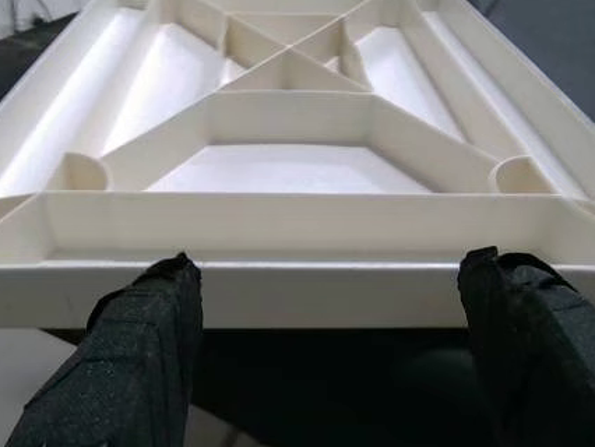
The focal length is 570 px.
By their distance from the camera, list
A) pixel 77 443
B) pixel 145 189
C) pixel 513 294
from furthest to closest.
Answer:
1. pixel 145 189
2. pixel 513 294
3. pixel 77 443

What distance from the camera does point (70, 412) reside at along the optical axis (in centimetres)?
6.3

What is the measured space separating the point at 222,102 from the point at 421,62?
0.17 metres

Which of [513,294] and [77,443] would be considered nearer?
[77,443]

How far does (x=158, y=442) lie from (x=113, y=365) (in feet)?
0.04

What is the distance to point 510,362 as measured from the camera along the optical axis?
8.3cm

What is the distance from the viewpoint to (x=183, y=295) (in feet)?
0.30

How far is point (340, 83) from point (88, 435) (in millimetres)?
245

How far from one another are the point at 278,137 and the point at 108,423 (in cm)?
21.6

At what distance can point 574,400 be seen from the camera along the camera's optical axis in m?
0.07

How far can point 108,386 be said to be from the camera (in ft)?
0.22

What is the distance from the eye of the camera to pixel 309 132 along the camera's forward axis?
0.875 ft

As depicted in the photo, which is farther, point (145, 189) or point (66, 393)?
point (145, 189)

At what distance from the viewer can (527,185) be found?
0.22 metres

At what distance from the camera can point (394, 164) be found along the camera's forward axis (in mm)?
252

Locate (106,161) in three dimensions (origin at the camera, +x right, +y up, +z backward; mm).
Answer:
(-75, 24, -218)

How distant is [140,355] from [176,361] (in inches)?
0.59

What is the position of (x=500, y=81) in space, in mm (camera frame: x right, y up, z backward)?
(117, 82, -329)

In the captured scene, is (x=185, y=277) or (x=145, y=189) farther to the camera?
(x=145, y=189)

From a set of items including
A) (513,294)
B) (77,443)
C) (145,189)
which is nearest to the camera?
(77,443)

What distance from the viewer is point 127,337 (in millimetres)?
74

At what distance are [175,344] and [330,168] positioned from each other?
6.91 inches

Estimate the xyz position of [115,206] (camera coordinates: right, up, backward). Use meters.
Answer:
(-0.060, 0.006, -0.184)
